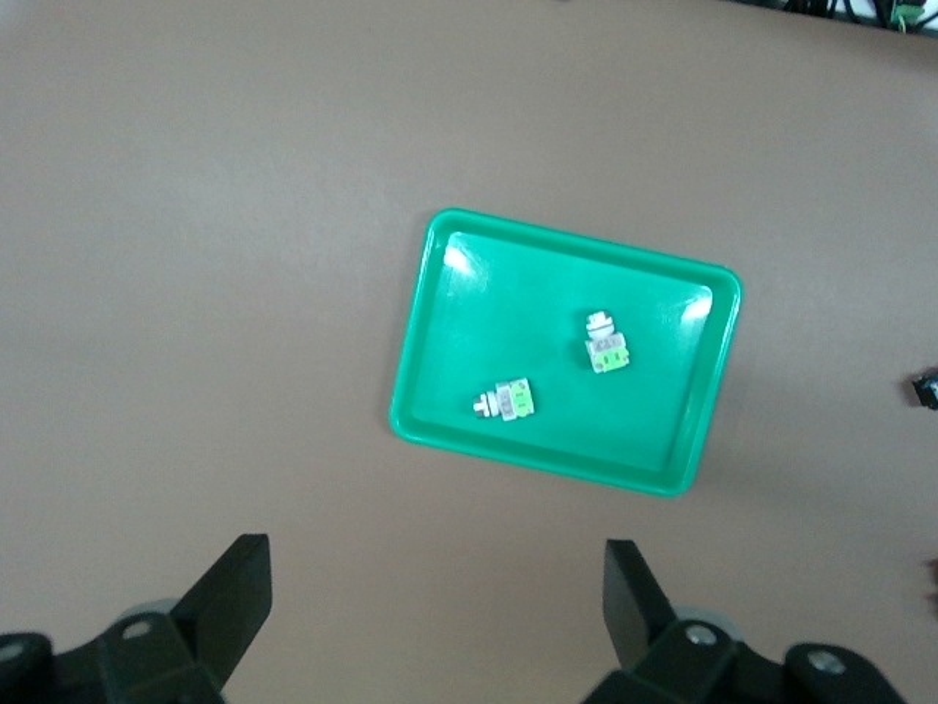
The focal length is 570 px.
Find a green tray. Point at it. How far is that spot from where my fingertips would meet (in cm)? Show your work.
Where the fingertips would meet: at (438, 573), depth ≈ 16.4 cm
Green tray: at (506, 292), depth ≈ 62.1 cm
Forward = object depth − fingertip depth = 62.1 − 16.4 = 45.7 cm
Right of the fingertips ≈ 4.6 cm
Down from the fingertips ≈ -13.4 cm
Distance = √(forward² + right² + down²) = √(45.7² + 4.6² + (-13.4)²) = 47.8 cm
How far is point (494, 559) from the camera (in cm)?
65.8
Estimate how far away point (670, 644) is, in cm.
10.3
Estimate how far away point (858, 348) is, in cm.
62.1
